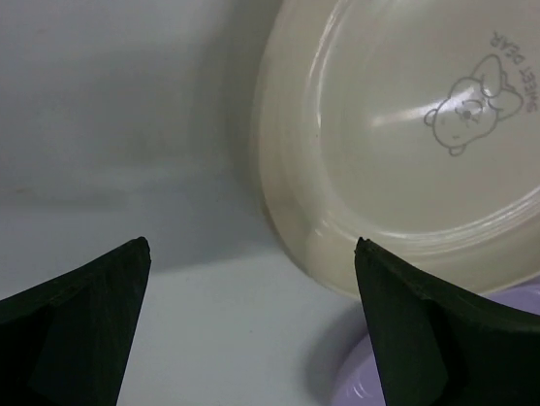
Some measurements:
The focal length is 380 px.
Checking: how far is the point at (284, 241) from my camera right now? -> 0.161 m from the camera.
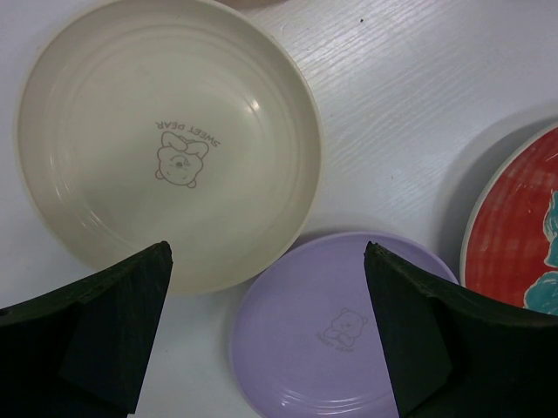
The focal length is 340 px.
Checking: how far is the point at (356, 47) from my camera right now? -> 0.240 m from the camera.
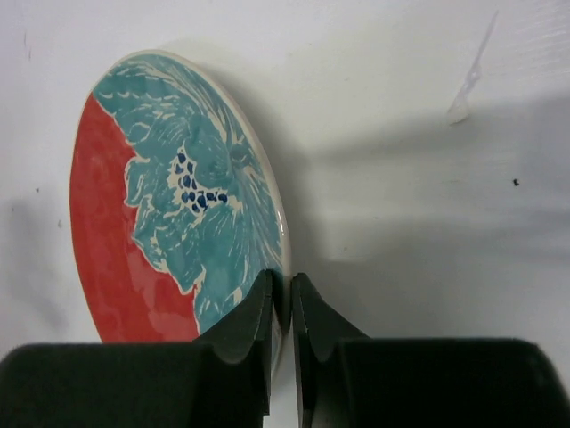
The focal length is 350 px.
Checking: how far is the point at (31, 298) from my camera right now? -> 0.436 m from the camera.
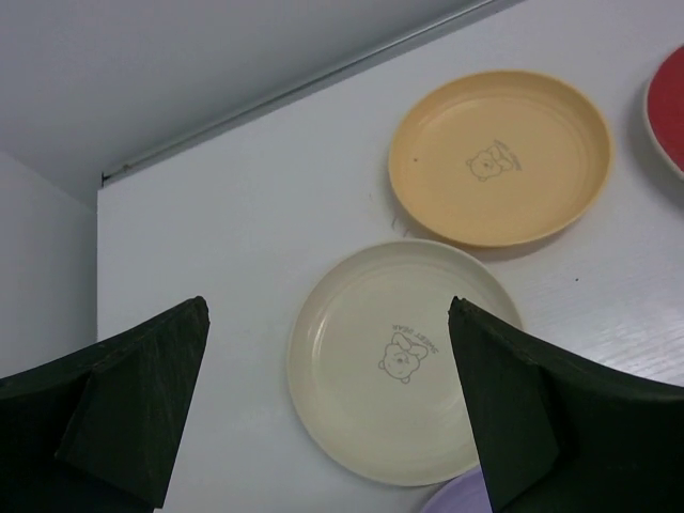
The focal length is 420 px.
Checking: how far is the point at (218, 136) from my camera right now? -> 0.539 m from the camera.
